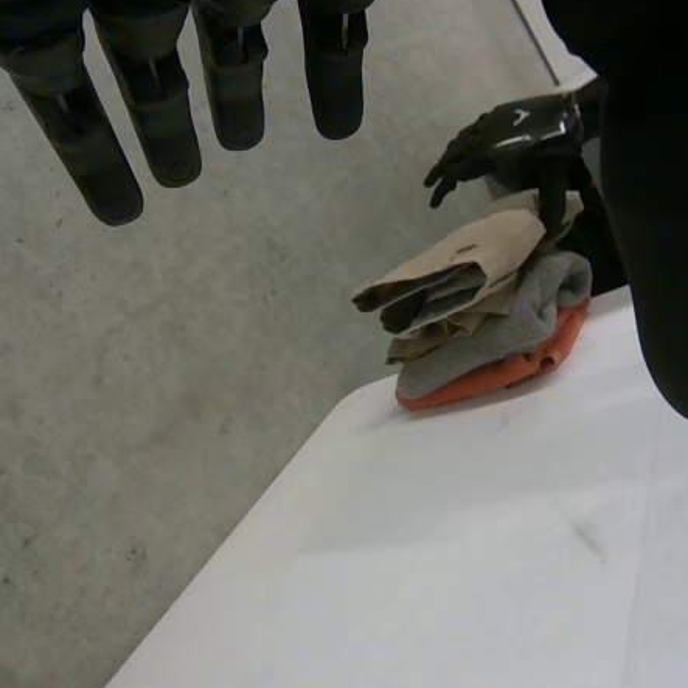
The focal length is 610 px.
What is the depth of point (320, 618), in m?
0.50
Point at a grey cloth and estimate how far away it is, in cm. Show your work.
Pixel: (556, 278)
Edges: (423, 395), (584, 259)
Span in the image = √((584 - 423)² + (395 - 259)²) = 211 px
Physical span ≈ 23.2 cm
Depth = focal length · physical span / span in the image = 610 · 23.2 / 211 = 67.1 cm
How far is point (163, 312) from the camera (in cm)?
82.8
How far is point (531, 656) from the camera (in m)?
0.35
